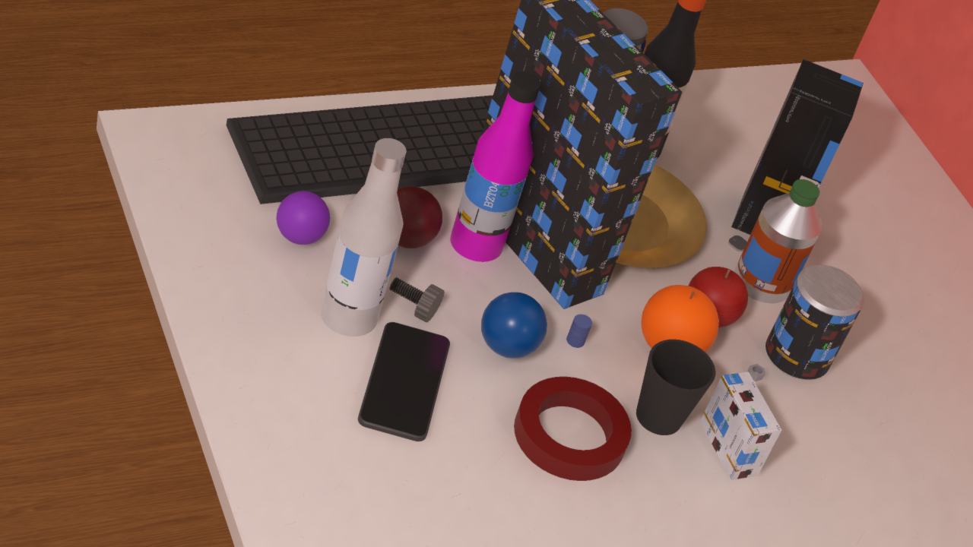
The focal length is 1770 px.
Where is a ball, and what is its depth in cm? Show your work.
Position in the image: (514, 325)
Edge pixels: (514, 292), (514, 358)
Size in pixels = 358 - 292 = 66 px
Physical size: about 6.7 cm
Distance = focal length * physical size / size in pixels = 1770 * 6.7 / 66 = 179.7 cm
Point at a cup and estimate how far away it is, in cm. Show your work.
Position in the image: (673, 385)
Edge pixels: (642, 424), (695, 345)
Size in pixels = sqrt((695 - 642)^2 + (424 - 345)^2) = 95 px
Physical size: about 9.7 cm
Distance = focal length * physical size / size in pixels = 1770 * 9.7 / 95 = 180.7 cm
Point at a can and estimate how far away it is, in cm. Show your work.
Position in the image: (814, 322)
Edge pixels: (788, 375), (841, 269)
Size in pixels = sqrt((841 - 788)^2 + (375 - 269)^2) = 119 px
Physical size: about 12.7 cm
Distance = focal length * physical size / size in pixels = 1770 * 12.7 / 119 = 188.9 cm
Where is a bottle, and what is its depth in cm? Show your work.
Position in the image: (781, 243)
Edge pixels: (754, 226), (809, 254)
Size in pixels = sqrt((809 - 754)^2 + (254 - 226)^2) = 62 px
Physical size: about 6.7 cm
Distance = focal length * physical size / size in pixels = 1770 * 6.7 / 62 = 191.3 cm
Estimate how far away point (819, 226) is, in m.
1.936
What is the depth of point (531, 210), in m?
1.903
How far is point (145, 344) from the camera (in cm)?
285.7
